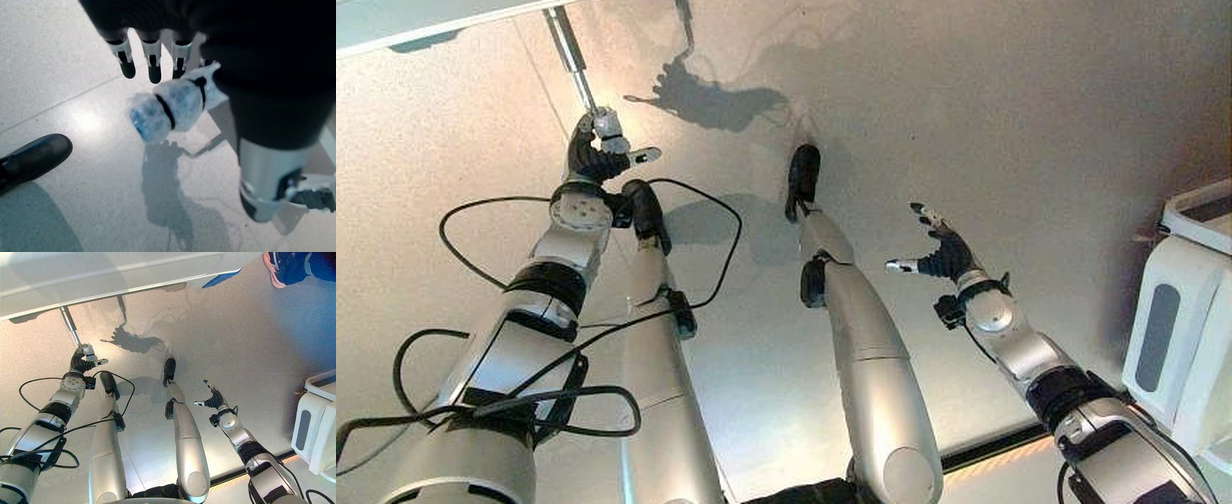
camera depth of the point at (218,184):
461 mm.
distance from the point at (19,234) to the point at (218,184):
471 mm.
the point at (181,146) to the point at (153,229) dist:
219 mm.
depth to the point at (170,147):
450 mm.
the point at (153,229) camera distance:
400 mm.
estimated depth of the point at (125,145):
424 mm.
